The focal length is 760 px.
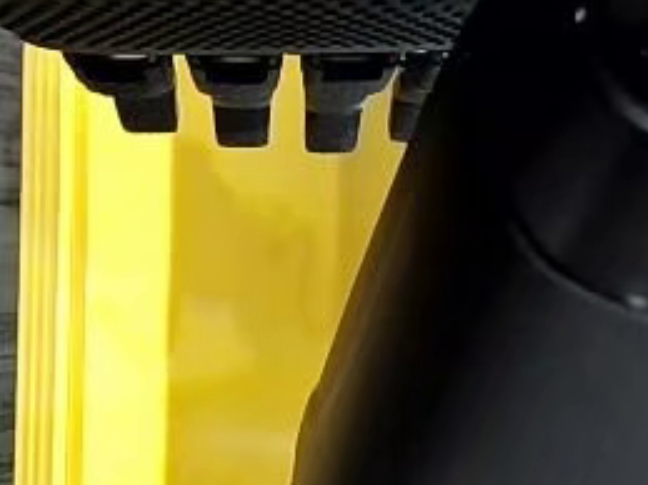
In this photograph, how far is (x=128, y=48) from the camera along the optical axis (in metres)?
0.102

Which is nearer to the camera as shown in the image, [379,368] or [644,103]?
[644,103]

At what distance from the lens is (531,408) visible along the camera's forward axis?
77 millimetres

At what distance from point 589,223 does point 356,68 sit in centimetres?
8.4

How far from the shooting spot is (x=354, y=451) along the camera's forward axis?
91 millimetres

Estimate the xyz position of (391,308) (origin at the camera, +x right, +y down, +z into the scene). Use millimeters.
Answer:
(7, 7, 84)

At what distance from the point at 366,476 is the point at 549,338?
0.030 metres

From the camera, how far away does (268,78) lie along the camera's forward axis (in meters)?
0.163

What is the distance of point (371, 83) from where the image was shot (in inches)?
5.92

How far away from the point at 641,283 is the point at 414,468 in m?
0.033

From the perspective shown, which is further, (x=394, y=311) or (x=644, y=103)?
(x=394, y=311)

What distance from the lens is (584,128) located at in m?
0.065

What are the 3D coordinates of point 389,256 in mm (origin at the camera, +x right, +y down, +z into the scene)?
(7, 2, 85)

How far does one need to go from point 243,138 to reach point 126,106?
1.46 inches

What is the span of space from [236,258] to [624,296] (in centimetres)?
53.8

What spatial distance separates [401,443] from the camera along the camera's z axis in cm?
8.5

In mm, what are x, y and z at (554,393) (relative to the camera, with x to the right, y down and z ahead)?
(22, 15, 75)

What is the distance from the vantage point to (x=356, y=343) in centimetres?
9.1

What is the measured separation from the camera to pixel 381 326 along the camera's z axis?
0.086m
